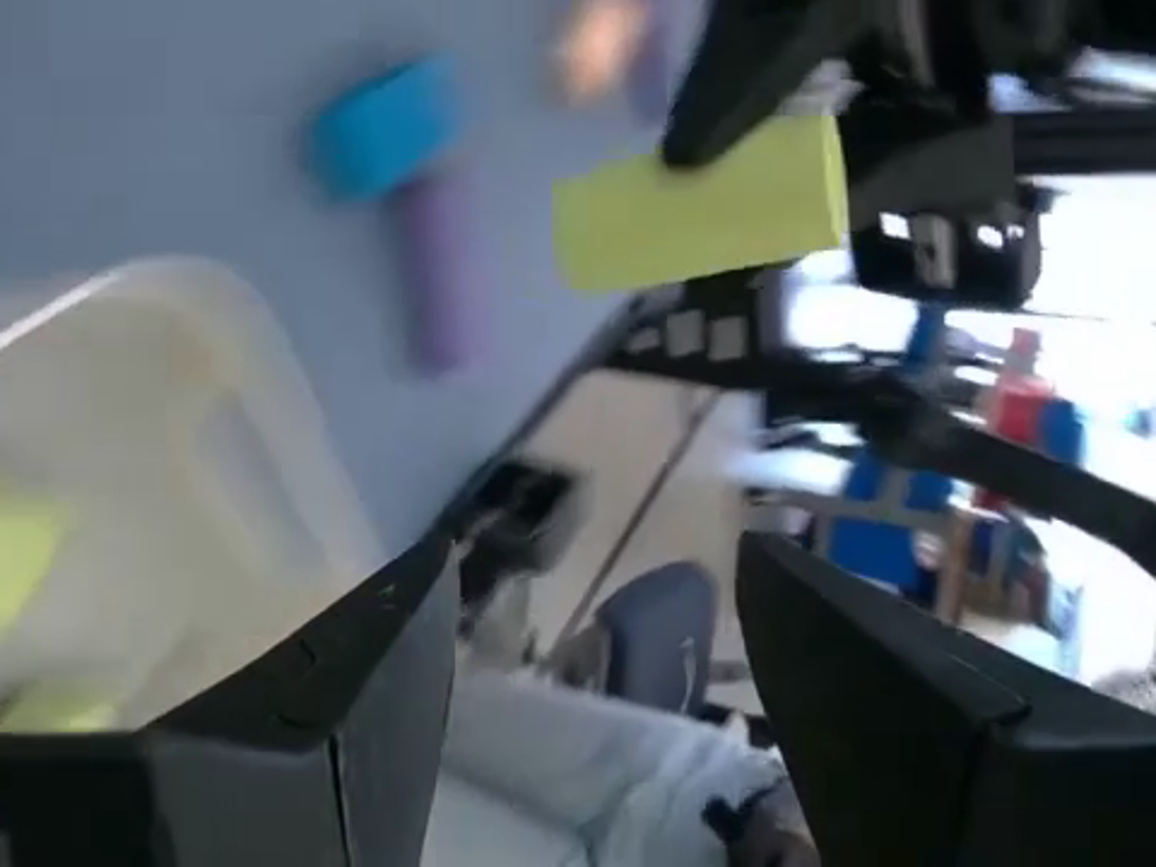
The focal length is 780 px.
After a horizontal flip of this frame, like a selfie preview, where would the solid blue rectangular block at 386,128 appear: left or right? Answer: right
Would swinging the camera left bring the solid blue rectangular block at 386,128 closer to the middle of the image? Answer: yes
